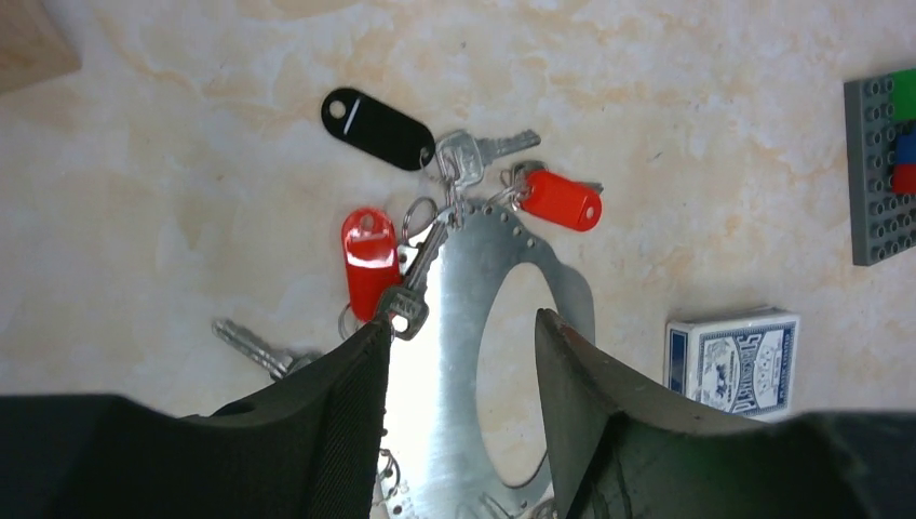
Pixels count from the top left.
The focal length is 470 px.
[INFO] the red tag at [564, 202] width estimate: 2.1 cm
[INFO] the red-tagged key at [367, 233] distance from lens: 18.8 cm
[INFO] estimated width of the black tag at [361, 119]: 2.1 cm
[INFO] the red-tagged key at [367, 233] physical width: 2.1 cm
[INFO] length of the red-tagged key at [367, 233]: 4.0 cm
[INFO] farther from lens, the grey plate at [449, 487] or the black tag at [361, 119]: the grey plate
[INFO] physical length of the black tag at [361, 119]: 4.8 cm
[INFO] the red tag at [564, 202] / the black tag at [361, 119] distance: 10.1 cm
